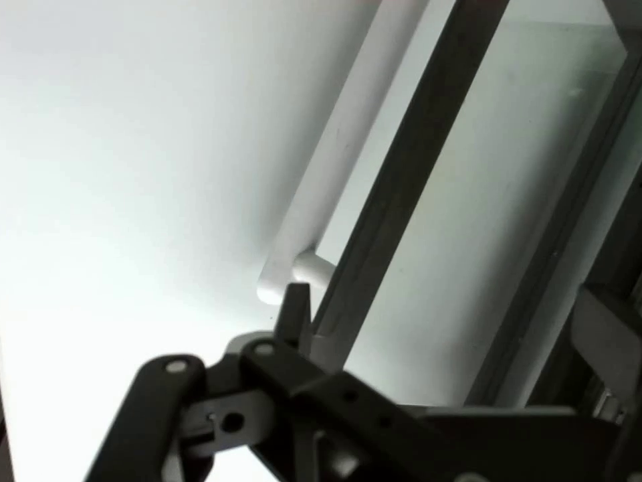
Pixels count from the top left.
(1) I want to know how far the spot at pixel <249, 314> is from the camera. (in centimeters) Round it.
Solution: Around 25 centimeters
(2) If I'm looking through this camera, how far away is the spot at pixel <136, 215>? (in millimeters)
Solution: Around 217 millimeters
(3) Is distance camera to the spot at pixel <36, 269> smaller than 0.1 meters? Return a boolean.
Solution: False
